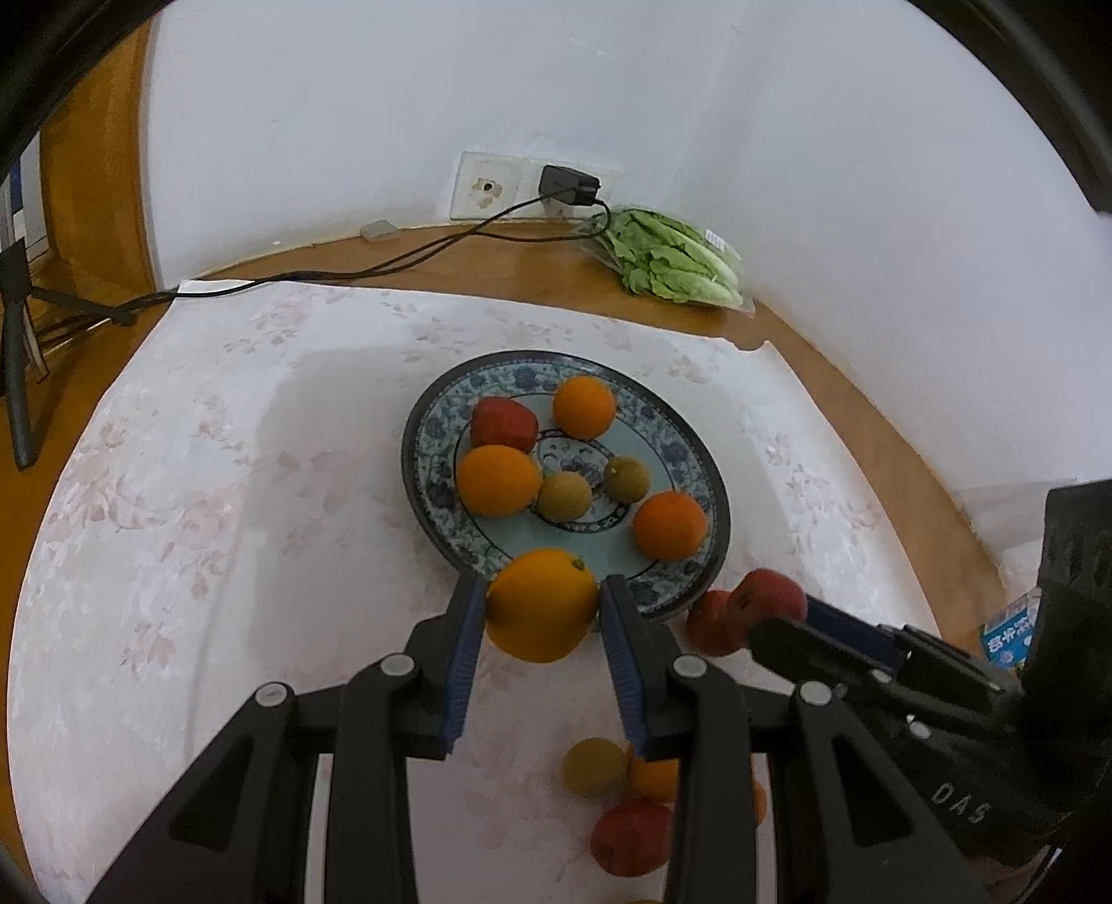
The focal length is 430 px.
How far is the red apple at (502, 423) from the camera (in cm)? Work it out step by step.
True size ≈ 3.3 cm
Edges: (470, 420), (539, 428)
Size in pixels = √((539 − 470)² + (428 − 420)²) = 69 px
Distance from the camera = focal length × true size / size in pixels = 430 × 3.3 / 69 = 20.6 cm
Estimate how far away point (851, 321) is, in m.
0.482
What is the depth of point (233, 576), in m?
0.143
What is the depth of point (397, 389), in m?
0.237
